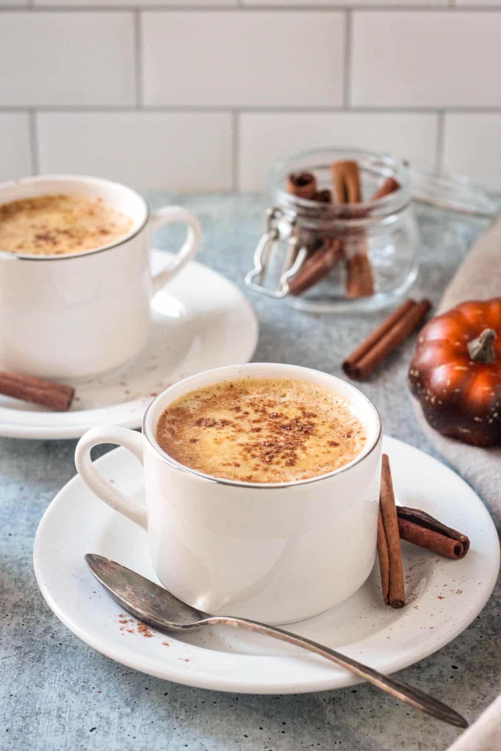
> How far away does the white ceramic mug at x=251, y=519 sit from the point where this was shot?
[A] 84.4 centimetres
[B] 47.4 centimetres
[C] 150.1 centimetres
B
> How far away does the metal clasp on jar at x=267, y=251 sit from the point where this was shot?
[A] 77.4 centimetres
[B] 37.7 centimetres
A
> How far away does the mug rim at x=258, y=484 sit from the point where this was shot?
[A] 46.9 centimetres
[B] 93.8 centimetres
A
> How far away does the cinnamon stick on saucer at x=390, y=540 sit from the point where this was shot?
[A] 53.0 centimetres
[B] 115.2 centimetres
A
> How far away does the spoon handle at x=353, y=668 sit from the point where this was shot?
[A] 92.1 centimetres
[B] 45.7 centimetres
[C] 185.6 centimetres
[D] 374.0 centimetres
B
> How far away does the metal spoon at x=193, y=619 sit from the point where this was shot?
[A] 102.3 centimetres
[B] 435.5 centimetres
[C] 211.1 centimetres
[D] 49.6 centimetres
D
